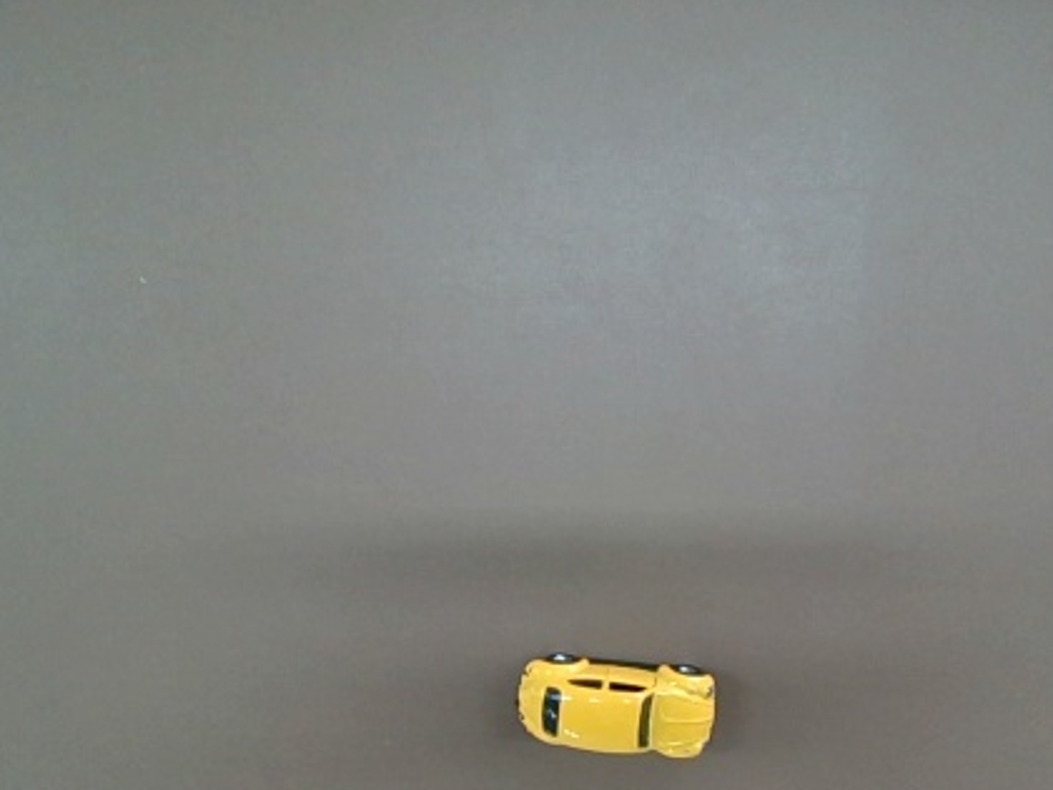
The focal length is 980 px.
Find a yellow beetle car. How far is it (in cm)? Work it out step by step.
Position in the image: (595, 705)
Edge pixels: (517, 695), (714, 716)
Apparent size = sqrt((714 - 517)^2 + (716 - 695)^2) = 198 px
Real size: about 10.6 cm
Distance from the camera = focal length * real size / apparent size = 980 * 10.6 / 198 = 52.5 cm
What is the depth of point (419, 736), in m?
0.548
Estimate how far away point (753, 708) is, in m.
0.540
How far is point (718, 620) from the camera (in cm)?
53.3
